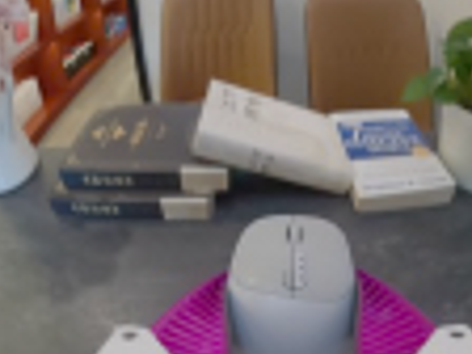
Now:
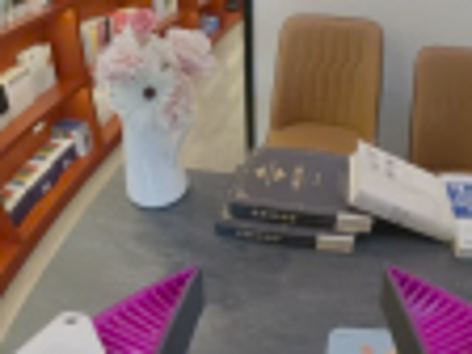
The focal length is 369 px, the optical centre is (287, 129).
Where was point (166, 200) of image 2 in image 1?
[14, 182]
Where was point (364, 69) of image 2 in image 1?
[255, 30]
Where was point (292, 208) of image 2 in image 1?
[126, 168]
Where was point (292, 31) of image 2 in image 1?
[174, 0]
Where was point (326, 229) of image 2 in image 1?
[173, 191]
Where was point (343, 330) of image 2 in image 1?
hidden
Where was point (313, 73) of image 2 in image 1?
[201, 42]
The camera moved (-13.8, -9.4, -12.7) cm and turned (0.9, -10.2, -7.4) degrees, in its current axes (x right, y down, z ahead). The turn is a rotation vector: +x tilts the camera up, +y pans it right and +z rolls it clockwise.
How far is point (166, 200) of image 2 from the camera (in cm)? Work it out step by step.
In image 1: (14, 182)
Lens distortion: too large to triangulate
Depth ≈ 66.9 cm
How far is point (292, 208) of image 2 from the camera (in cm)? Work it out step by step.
In image 1: (126, 168)
Lens distortion: too large to triangulate
Depth ≈ 59.2 cm
